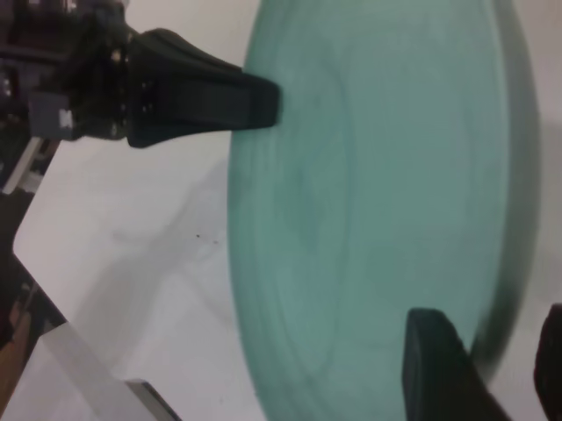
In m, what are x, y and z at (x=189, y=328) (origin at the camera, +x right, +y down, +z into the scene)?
(-0.079, 0.104, 0.487)

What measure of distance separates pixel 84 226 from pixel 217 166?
246 mm

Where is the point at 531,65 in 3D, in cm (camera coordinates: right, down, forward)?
(16.6, -9.8, 35.1)

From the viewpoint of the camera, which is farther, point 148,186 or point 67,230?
point 67,230

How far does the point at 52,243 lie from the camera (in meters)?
0.74

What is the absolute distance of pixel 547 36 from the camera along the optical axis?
0.35 m

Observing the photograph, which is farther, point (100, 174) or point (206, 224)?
point (100, 174)

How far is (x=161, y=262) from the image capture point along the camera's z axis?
553 millimetres

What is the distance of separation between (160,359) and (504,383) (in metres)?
0.31

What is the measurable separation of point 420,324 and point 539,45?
12.04 inches

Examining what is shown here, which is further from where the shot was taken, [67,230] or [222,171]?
[67,230]

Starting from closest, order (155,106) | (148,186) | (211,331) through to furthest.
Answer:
(155,106) → (211,331) → (148,186)

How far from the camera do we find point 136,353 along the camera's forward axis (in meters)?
0.53

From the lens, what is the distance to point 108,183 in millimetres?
691

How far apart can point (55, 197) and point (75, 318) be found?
0.765 ft

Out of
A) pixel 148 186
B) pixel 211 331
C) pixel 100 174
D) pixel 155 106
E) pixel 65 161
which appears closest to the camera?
pixel 155 106

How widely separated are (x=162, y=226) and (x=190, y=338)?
14.5 cm

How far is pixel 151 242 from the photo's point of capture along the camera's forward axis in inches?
22.74

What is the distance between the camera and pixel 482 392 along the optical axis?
0.297 feet

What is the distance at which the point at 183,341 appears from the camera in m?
0.49

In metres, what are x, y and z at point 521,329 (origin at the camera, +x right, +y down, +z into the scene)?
(0.135, 0.063, 0.297)

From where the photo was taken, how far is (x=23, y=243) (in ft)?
2.65

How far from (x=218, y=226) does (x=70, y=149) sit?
0.41 m
